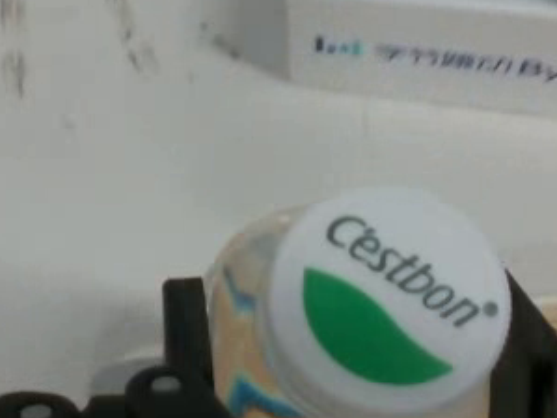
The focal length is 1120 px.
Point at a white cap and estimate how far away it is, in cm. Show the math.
Location: (388, 295)
Endpoints: (262, 308), (510, 295)
Apparent span = √((510 − 262)² + (308 − 295)²) = 248 px
Real span ≈ 3.6 cm
Depth = focal length × real span / apparent span = 1120 × 3.6 / 248 = 16.3 cm
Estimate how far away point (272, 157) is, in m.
0.47
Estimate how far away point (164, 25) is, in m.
0.49
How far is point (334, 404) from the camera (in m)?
0.17
